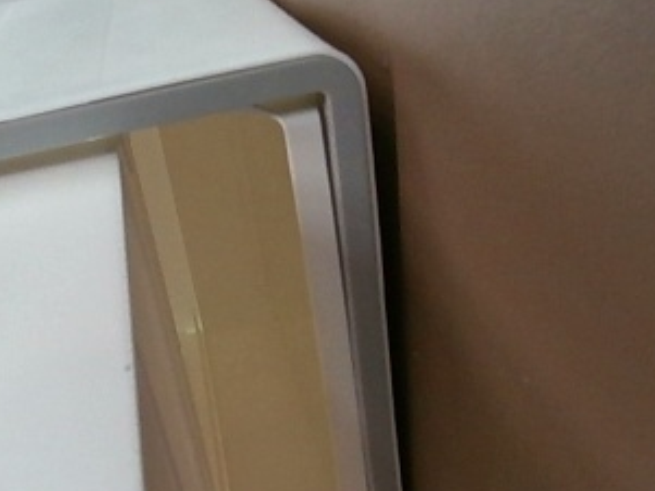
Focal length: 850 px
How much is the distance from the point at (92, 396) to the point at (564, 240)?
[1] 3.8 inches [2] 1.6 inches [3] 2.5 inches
1
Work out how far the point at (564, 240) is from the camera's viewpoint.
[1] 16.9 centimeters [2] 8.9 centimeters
1
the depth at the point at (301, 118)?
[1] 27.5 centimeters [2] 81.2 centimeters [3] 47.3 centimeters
1
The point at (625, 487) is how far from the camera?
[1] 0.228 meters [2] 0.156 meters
2
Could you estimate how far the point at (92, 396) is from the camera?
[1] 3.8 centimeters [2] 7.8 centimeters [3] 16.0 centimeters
3
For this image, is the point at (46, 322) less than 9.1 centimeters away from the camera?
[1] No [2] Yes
1
